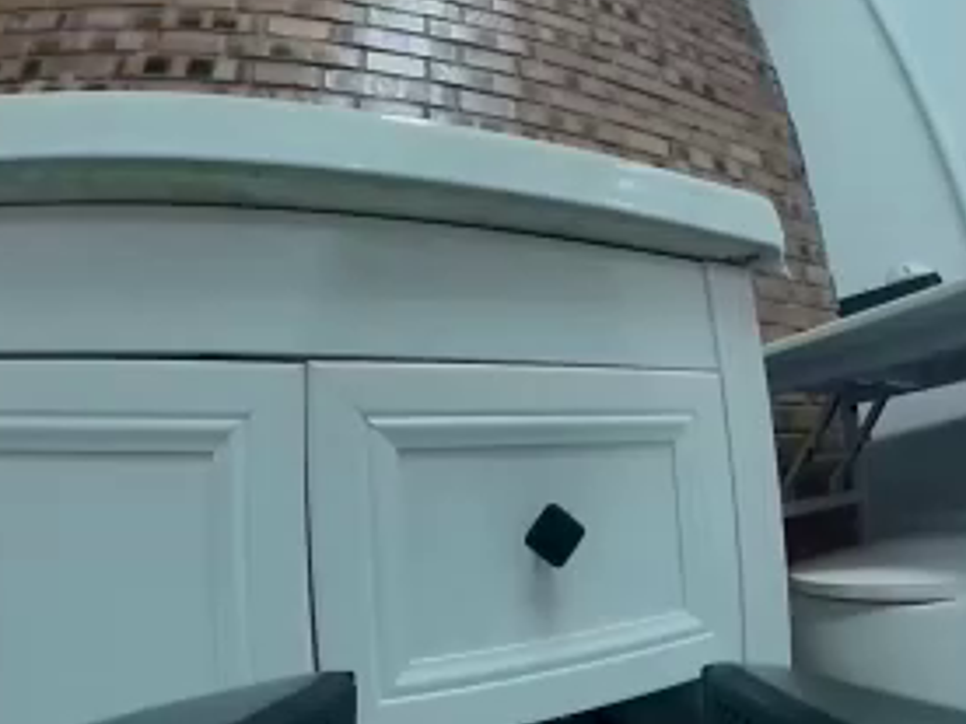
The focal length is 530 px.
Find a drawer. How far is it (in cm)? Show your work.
Location: (432, 470)
Edges: (513, 367), (534, 720)
Span in the image = √((534 - 513)² + (720 - 367)²) = 354 px
Actual span ≈ 21.8 cm
Distance = focal length · actual span / span in the image = 530 · 21.8 / 354 = 32.6 cm
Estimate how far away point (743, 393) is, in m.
0.388
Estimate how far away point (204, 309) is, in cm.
26.2
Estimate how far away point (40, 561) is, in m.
0.213
